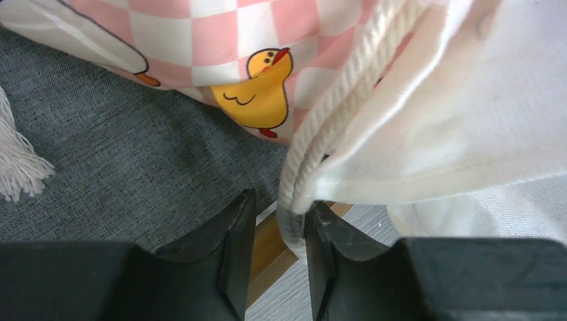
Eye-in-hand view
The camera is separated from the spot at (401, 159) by 3.5 inches.
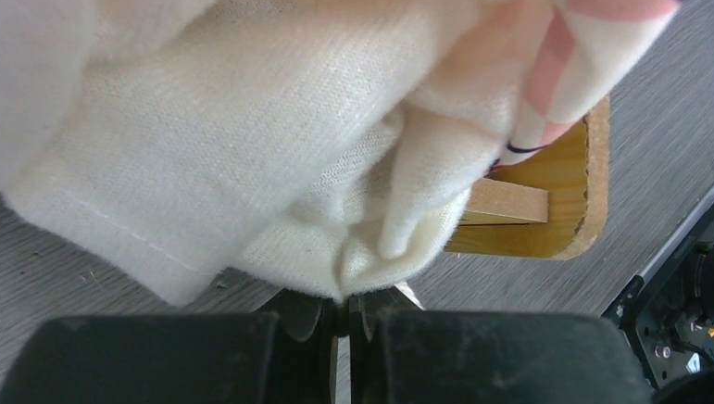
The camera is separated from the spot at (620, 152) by 12.1 inches.
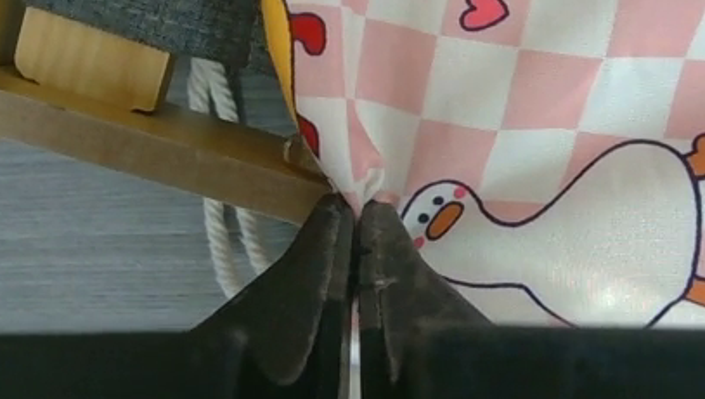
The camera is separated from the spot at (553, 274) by 6.6 inches.
